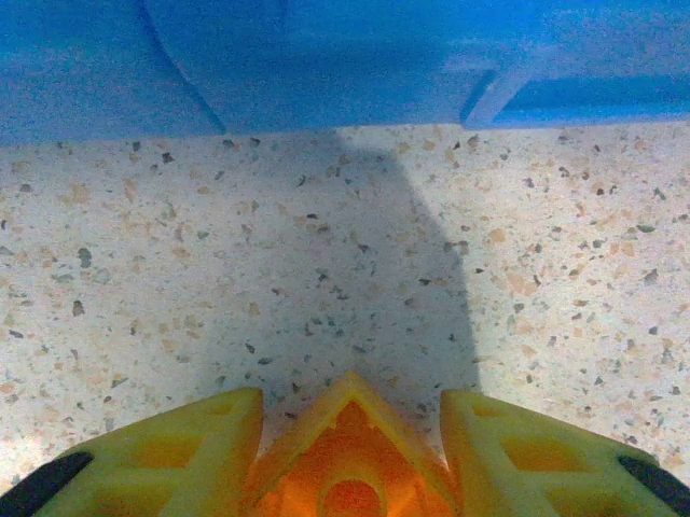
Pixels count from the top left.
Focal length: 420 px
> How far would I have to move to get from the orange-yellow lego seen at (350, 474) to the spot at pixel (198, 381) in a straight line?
around 4.2 cm
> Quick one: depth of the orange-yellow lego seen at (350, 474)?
around 7.7 cm
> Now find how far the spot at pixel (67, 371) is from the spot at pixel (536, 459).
around 10.0 cm
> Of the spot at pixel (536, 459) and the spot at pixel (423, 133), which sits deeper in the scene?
the spot at pixel (423, 133)
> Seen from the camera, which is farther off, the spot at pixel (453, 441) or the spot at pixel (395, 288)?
the spot at pixel (395, 288)
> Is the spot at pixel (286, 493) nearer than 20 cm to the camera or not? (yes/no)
yes
